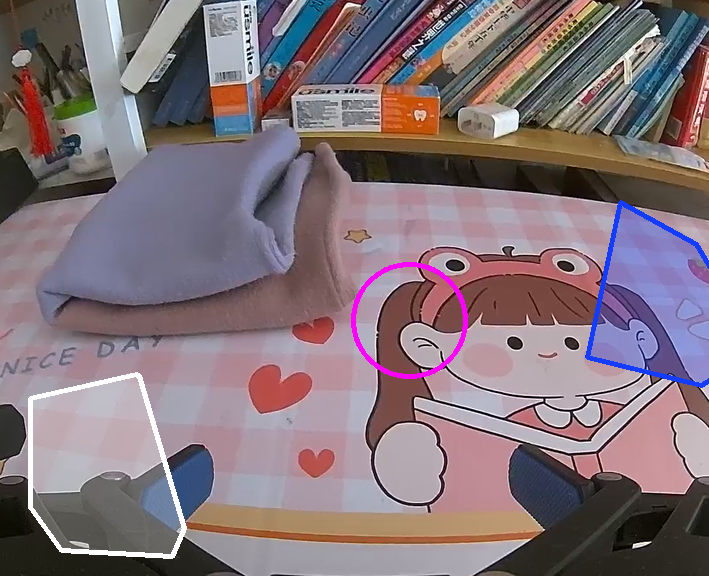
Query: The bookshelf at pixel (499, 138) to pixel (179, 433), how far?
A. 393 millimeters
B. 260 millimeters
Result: A
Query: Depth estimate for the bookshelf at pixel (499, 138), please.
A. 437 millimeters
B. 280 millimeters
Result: A
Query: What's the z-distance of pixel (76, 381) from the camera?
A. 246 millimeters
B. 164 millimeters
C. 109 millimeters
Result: A
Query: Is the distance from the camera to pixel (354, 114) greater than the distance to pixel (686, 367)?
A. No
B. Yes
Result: B
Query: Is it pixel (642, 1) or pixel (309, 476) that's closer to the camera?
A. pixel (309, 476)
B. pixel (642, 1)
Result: A
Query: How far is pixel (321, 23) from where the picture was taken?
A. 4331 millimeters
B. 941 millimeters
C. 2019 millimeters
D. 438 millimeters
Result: D
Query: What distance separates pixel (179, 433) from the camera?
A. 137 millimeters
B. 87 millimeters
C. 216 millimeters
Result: C
